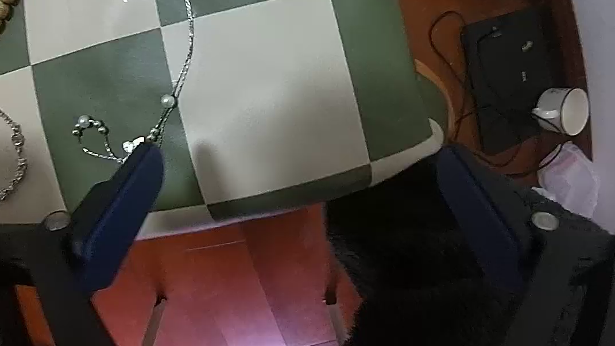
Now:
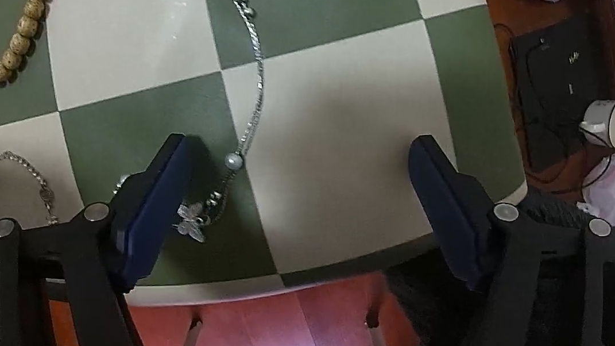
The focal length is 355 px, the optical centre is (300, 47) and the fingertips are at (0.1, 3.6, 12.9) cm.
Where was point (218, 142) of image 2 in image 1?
[157, 86]
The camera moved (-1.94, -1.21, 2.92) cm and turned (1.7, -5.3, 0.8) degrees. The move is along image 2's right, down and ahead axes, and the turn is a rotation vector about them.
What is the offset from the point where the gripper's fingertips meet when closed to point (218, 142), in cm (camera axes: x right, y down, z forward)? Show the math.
Match in image 1: (157, 86)
Lens distortion: small
Corrected for the turn = (157, 86) rotated by (-1.7, 5.3, -0.8) degrees = (194, 97)
Disparity in y = 97 - 142 = -45 px
Pixels from centre = 97 - 47 = 50 px
Depth = (focal length * move down - pixels from centre * move ahead) / disparity = (355 * (-1.21) - 50 * 2.92) / (-45) = (-429.55 - 146) / (-45) = -575.55 / (-45) = 12.8 cm
Right of the camera: about -3.1 cm
Down from the camera: about 3.6 cm
From the fingertips = (right, down, depth) - fingertips = (-3.1, 3.6, 12.8) - (0.1, 3.6, 12.9) = (-3.2, 0.0, -0.1) cm
Between the fingers? maybe
